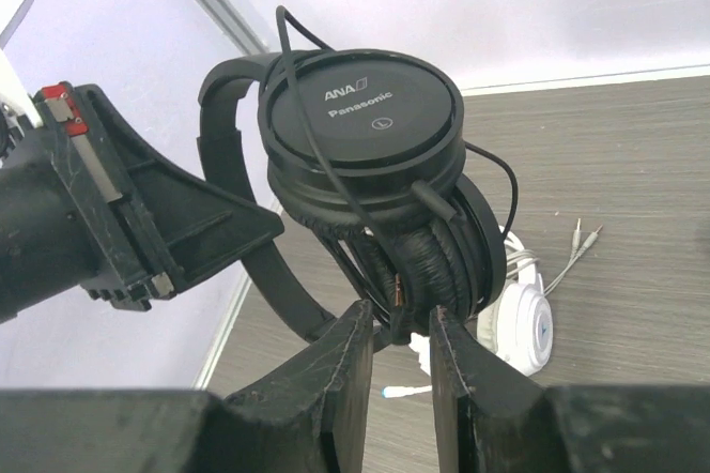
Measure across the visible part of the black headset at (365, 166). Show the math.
True span ≈ 13.4 cm
Endpoints: (253, 55), (497, 297)
Span in the image = √((497 - 253)² + (297 - 55)²) = 344 px
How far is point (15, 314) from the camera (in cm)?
18.8
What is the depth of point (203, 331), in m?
0.788
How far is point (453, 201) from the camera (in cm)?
15.9
